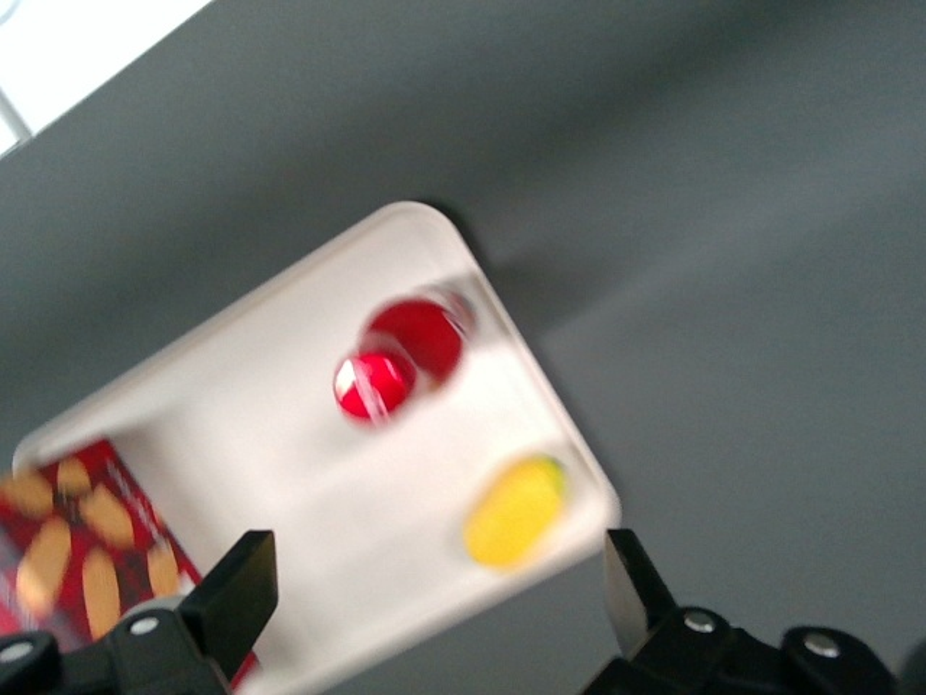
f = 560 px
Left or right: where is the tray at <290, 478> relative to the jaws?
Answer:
Left
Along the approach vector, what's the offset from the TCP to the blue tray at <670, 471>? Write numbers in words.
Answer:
Not in the image
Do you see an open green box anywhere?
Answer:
No
